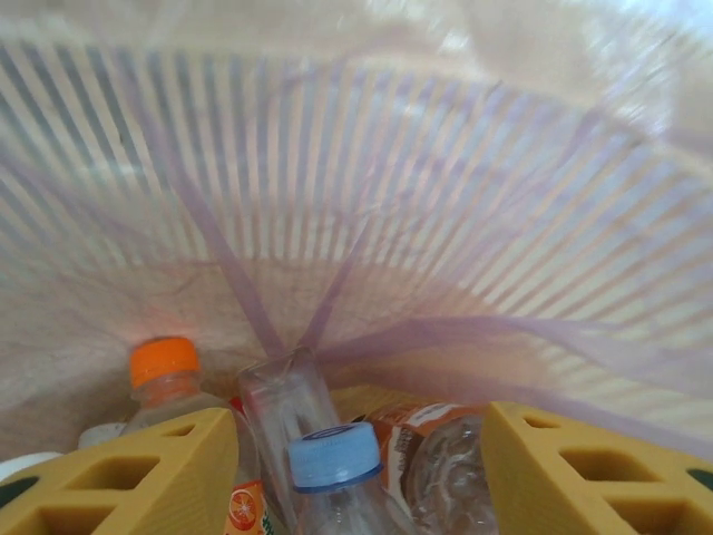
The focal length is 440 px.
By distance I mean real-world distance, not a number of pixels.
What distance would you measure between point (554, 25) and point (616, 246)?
6.1 centimetres

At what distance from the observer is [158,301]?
0.557ft

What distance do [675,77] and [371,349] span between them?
0.16 meters

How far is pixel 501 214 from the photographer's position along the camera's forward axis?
124 millimetres

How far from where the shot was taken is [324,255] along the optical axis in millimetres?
157

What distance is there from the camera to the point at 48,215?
11.8cm

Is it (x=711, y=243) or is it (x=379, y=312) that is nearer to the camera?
(x=711, y=243)

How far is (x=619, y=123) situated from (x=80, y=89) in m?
0.11

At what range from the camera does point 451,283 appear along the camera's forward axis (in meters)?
0.16

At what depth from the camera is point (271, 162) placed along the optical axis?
0.380 ft

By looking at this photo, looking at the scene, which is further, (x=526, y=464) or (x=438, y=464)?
(x=438, y=464)

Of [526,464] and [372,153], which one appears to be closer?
[526,464]

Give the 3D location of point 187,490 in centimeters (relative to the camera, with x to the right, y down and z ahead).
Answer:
(-2.6, 3.6, 6.9)

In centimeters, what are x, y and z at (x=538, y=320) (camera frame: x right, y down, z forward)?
(6.2, 1.8, 14.3)

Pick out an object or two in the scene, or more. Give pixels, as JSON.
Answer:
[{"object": "blue-capped bottle", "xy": [333, 474]}]

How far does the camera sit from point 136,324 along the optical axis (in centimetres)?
17.9

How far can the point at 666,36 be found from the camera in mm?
79

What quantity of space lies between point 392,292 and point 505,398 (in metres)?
0.06
